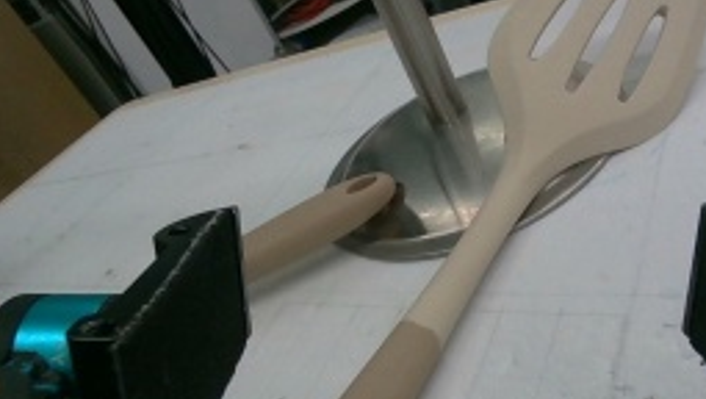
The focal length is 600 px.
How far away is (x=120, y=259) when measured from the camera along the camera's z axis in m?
0.369

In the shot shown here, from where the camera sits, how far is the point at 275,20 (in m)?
2.913

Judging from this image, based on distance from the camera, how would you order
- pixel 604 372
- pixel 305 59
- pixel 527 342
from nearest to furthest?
pixel 604 372 < pixel 527 342 < pixel 305 59

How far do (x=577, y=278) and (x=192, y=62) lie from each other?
1.460 m

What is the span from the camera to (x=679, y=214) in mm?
186

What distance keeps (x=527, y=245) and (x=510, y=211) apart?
0.013 m

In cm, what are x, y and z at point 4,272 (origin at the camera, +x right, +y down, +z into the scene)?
(-24.6, 5.3, 44.6)

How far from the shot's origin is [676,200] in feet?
0.624

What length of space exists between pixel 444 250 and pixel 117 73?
4.696 ft

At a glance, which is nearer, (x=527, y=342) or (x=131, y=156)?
(x=527, y=342)

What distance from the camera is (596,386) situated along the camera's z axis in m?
0.153

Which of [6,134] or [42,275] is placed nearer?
[42,275]

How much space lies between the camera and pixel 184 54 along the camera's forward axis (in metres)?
1.511

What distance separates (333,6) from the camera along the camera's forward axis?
2.840m

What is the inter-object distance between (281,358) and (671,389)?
0.134m

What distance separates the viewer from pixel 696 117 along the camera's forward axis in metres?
0.219

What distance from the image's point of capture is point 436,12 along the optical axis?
5.504 feet

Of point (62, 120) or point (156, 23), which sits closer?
point (156, 23)

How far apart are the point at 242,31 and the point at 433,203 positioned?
246.5 centimetres

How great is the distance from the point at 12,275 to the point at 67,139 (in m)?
1.734

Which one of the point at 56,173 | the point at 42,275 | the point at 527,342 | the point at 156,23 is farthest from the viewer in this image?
the point at 156,23

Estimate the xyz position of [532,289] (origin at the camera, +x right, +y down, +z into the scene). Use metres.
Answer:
(0.059, 0.029, 0.191)

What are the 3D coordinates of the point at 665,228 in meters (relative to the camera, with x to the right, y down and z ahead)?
(0.100, 0.009, 0.183)
